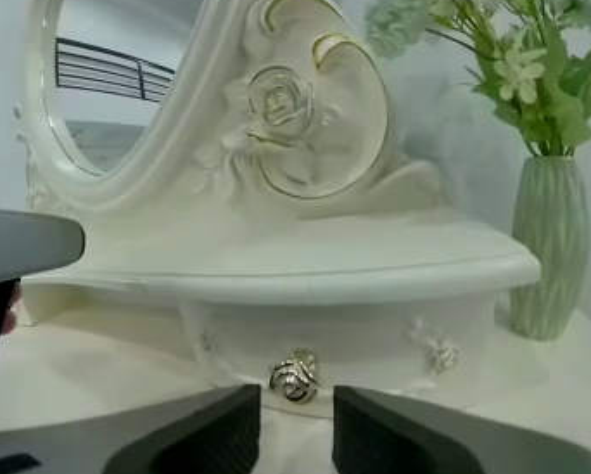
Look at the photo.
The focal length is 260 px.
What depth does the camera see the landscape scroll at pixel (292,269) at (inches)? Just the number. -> can't see any landscape scroll
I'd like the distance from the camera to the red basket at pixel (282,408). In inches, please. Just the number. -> red basket not visible
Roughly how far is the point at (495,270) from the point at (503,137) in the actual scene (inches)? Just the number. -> 8.4
